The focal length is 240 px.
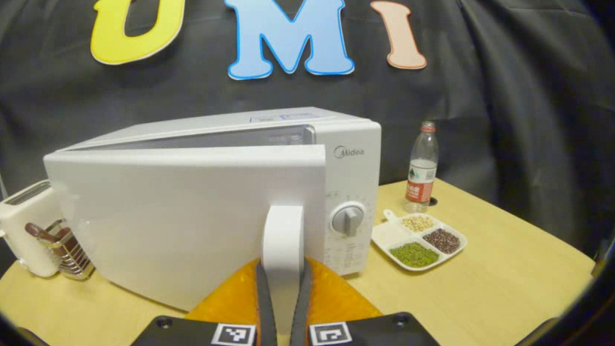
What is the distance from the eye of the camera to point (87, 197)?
138mm

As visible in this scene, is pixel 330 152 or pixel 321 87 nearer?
pixel 330 152

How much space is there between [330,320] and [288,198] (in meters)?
0.081

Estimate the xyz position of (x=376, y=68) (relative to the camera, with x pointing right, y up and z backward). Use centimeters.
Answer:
(22.7, 36.2, -65.4)

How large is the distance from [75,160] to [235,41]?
0.551m

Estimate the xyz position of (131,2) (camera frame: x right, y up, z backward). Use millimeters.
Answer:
(-505, 563, -368)

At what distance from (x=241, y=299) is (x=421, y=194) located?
510 mm

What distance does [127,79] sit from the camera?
444mm

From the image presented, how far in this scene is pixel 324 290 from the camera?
105 mm

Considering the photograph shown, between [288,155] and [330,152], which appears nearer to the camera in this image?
[288,155]

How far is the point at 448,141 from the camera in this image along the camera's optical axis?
0.790 meters

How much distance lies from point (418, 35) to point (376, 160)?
0.753 meters

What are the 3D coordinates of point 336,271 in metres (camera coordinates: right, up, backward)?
(0.048, -0.171, -0.334)

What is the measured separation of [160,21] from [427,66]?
2.915ft

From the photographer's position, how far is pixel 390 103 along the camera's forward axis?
693 millimetres

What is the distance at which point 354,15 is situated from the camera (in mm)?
586

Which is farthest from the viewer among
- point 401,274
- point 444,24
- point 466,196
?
point 444,24

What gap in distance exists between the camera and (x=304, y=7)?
53.4cm

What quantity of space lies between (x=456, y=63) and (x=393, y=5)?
0.367 m

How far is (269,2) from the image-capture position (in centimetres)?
50.2

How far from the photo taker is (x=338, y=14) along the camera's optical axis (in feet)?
1.869

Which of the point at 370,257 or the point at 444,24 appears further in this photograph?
the point at 444,24

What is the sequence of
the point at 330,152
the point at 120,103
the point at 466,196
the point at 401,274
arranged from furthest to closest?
the point at 466,196
the point at 120,103
the point at 401,274
the point at 330,152
